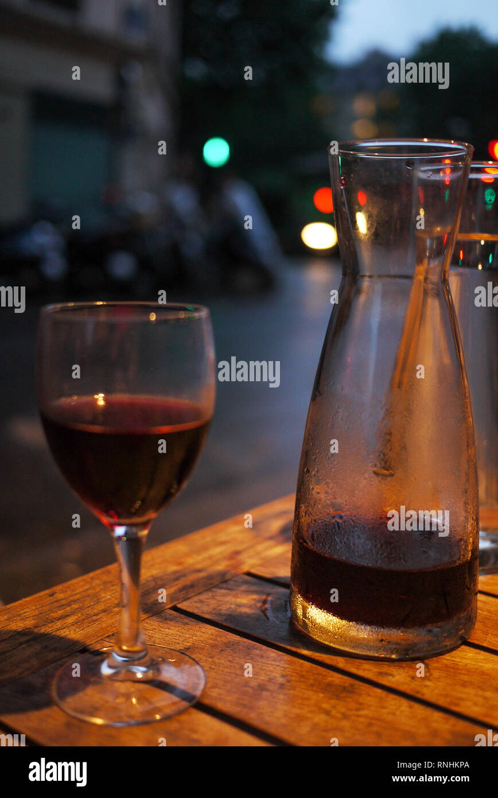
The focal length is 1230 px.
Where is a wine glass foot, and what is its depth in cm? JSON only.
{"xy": [128, 693], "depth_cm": 48.2}
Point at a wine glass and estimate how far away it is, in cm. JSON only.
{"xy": [126, 471], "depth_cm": 47.4}
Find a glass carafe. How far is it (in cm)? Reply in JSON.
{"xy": [390, 419], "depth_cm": 51.0}
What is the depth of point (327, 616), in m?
0.52
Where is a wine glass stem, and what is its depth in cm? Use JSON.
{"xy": [130, 591], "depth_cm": 48.9}
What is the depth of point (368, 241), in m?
0.51
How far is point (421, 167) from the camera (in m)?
0.49
